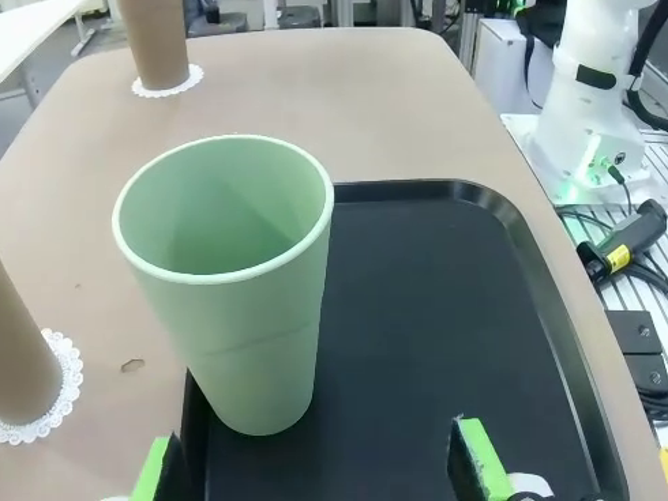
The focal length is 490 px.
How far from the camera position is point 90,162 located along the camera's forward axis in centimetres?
47.8

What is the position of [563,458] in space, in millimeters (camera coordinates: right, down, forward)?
(145, 127, 265)

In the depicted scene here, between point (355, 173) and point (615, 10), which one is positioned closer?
point (355, 173)

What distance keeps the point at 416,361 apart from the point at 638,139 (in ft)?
1.955

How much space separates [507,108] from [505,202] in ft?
5.713

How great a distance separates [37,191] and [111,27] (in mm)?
3503

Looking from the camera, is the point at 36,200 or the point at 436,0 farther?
the point at 436,0

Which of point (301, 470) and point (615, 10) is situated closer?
point (301, 470)

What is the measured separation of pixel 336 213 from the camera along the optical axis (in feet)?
1.352

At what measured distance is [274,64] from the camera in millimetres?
628

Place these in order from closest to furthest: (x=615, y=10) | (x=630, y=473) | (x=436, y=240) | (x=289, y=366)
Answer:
(x=289, y=366) < (x=630, y=473) < (x=436, y=240) < (x=615, y=10)

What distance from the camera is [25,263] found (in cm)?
37.6

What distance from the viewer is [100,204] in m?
0.429

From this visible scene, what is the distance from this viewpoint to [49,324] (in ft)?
1.092

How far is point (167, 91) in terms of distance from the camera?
1.903 feet

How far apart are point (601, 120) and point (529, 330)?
17.48 inches

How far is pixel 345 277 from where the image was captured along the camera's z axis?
364mm

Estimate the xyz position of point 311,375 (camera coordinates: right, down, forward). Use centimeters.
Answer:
(-1.2, 6.8, 26.2)

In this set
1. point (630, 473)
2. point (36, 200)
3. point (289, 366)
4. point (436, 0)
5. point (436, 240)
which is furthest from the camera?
point (436, 0)

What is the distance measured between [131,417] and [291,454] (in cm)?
10.6

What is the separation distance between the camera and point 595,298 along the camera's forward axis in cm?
35.6

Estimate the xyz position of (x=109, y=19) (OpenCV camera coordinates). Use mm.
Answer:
(-1717, -1827, 3285)

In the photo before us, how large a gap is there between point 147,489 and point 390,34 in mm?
727
